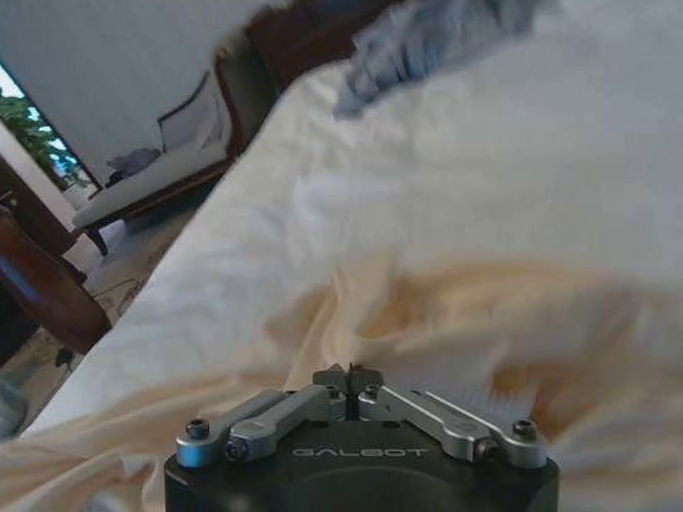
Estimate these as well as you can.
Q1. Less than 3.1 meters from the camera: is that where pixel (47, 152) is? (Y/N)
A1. N

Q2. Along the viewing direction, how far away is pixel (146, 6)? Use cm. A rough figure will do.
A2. Approx. 345 centimeters

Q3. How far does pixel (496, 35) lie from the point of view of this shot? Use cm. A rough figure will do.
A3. Approx. 93 centimeters

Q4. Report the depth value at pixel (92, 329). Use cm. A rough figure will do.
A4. Approx. 87 centimeters

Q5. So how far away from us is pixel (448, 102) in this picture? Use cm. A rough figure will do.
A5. Approx. 78 centimeters

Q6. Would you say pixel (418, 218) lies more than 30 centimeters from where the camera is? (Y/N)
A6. Y

